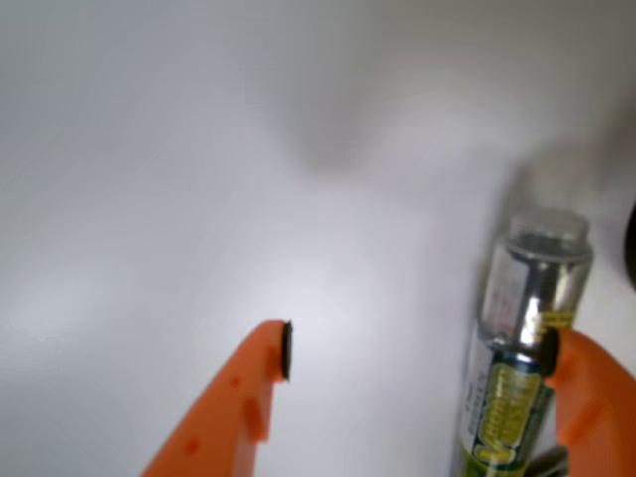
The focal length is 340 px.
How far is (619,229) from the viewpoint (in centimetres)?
8.2

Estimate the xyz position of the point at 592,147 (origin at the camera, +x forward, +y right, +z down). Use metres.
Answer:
(0.076, 0.059, -0.022)

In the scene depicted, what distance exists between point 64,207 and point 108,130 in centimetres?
3.4

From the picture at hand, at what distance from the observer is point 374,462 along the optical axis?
12.9 cm

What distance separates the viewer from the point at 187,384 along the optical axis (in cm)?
13.4

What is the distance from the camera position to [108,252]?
113 millimetres

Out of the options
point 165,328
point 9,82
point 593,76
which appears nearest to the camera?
point 593,76

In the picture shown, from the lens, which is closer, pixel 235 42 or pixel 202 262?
pixel 235 42

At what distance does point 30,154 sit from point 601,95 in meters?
0.151

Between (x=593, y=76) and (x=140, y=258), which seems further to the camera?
(x=140, y=258)

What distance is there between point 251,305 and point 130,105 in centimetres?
6.6

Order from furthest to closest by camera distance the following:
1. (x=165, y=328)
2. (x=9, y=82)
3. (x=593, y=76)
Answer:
(x=165, y=328)
(x=9, y=82)
(x=593, y=76)

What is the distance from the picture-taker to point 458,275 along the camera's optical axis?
3.66 inches

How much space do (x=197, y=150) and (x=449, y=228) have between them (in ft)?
0.229

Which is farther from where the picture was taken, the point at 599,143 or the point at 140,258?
the point at 140,258

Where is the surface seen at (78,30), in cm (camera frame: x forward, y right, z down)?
(8.2, -6.2, -5.3)

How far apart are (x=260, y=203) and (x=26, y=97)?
0.071 metres

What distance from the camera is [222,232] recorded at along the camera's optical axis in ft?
0.330

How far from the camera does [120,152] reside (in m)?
0.095

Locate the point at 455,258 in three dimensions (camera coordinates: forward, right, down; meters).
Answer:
(0.091, 0.034, 0.004)

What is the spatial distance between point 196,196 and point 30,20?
0.193ft

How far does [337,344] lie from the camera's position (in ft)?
0.362

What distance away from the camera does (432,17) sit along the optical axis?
0.235ft
